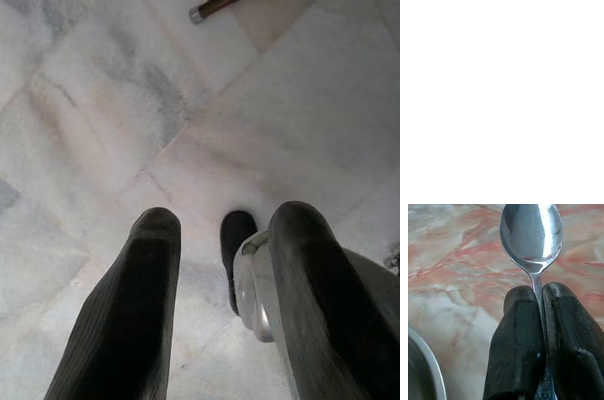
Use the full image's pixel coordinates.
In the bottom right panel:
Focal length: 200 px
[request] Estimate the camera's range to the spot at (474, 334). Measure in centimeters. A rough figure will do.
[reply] Roughly 17 centimetres.
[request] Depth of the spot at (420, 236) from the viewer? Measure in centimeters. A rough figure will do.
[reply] Roughly 31 centimetres.
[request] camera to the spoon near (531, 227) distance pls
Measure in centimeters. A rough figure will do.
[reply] Roughly 11 centimetres.
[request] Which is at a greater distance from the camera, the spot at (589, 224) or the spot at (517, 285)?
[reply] The spot at (589, 224).
